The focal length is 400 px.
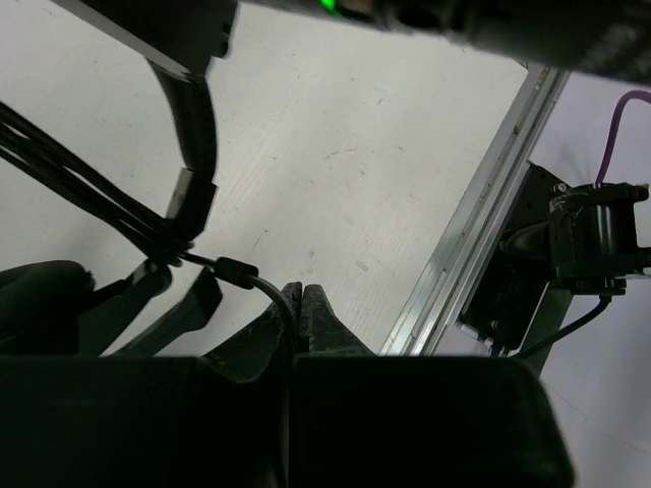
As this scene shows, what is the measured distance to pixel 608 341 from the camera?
44.7cm

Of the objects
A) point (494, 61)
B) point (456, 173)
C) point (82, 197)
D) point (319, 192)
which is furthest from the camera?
point (494, 61)

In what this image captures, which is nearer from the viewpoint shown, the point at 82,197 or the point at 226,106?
the point at 82,197

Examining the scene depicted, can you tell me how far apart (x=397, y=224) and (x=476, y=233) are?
9.4 centimetres

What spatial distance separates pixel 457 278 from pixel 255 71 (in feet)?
0.972

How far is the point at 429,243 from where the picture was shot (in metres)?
0.413

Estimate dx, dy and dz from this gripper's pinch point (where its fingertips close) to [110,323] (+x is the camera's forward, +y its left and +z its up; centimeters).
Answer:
(0.4, 7.5, -1.3)

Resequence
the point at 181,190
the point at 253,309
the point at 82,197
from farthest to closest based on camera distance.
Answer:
the point at 253,309
the point at 181,190
the point at 82,197

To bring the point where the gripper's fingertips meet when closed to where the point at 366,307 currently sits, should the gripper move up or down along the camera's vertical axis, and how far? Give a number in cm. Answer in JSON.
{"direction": "down", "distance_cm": 4.1}

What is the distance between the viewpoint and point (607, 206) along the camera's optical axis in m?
0.292

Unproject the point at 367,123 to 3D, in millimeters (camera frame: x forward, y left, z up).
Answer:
(417, -52, 130)

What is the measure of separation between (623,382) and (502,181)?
264mm

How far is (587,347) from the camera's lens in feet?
1.446

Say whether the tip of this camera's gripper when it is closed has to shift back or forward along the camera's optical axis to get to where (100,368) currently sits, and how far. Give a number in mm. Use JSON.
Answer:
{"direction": "back", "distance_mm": 116}

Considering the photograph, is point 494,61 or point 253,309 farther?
point 494,61

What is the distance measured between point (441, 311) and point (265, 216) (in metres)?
0.203

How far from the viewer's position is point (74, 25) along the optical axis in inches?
14.52

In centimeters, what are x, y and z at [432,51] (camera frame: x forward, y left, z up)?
(44.6, -12.9, 22.1)

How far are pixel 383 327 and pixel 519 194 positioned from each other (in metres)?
0.214

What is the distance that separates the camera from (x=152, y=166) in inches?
14.42

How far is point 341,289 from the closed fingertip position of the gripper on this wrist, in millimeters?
241

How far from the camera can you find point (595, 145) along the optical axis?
470 mm

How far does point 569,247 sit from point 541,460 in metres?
0.337

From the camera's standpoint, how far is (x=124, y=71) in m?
0.373

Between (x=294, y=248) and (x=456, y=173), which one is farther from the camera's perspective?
(x=456, y=173)

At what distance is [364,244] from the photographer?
39.8cm

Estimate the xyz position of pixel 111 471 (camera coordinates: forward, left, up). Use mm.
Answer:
(29, 15, -16)
